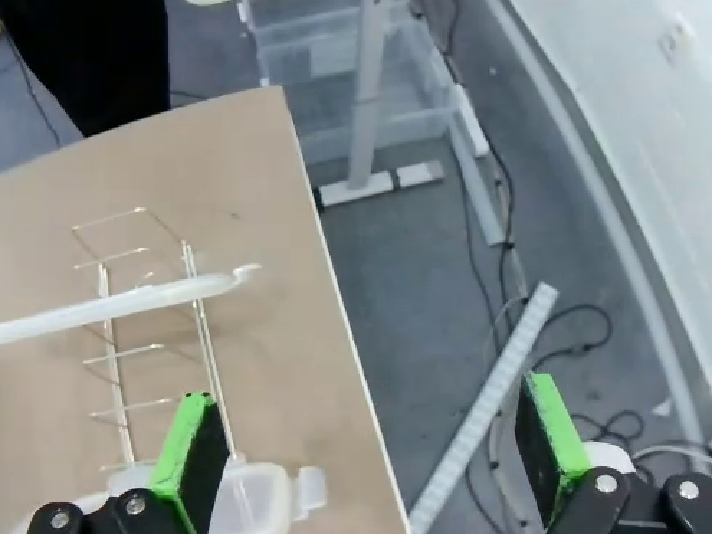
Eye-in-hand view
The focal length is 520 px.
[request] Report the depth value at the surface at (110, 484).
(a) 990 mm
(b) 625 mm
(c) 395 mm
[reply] (c) 395 mm
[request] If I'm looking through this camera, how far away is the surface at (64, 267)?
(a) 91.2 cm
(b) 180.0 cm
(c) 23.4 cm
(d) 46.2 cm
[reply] (d) 46.2 cm
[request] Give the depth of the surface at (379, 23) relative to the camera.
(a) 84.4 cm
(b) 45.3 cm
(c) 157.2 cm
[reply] (a) 84.4 cm
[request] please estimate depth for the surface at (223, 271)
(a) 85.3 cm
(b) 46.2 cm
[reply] (b) 46.2 cm
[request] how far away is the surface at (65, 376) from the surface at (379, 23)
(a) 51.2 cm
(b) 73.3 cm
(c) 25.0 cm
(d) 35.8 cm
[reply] (b) 73.3 cm
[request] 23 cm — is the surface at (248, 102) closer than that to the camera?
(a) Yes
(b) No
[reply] (b) No
